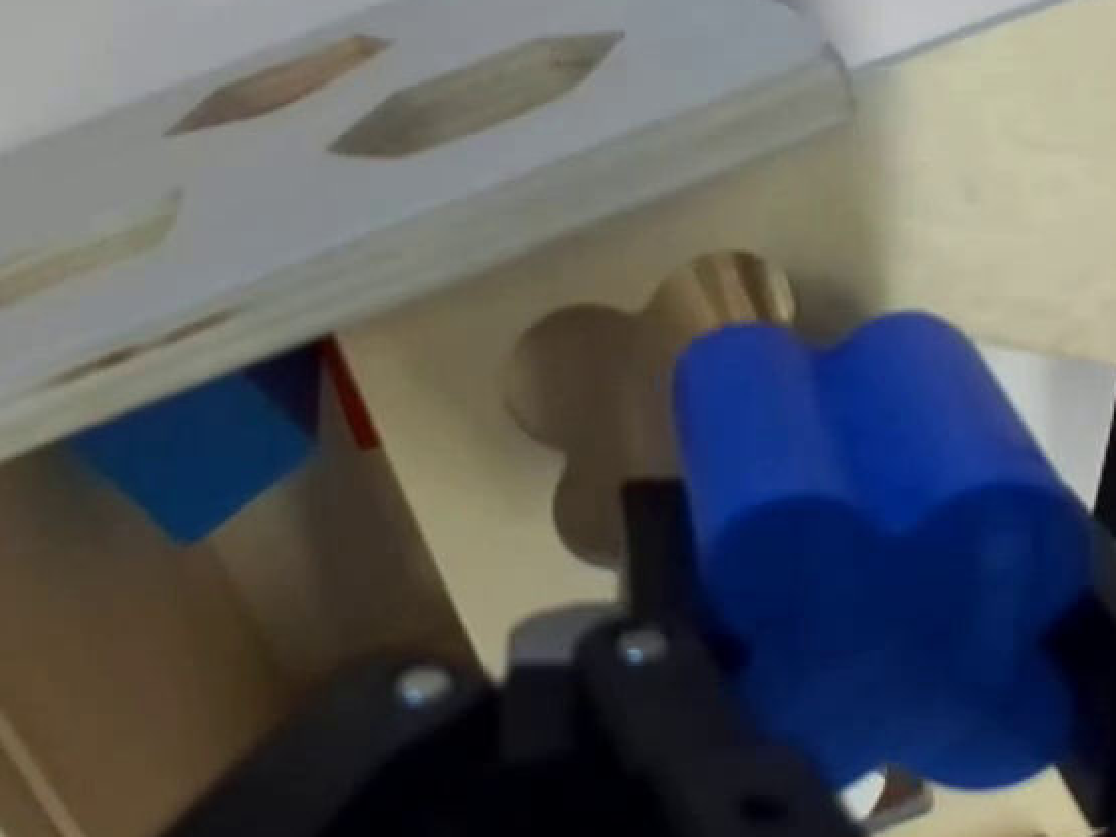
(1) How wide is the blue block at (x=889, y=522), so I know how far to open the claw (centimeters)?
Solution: 3.7 cm
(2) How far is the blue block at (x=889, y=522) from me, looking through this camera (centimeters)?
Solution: 14.2 cm
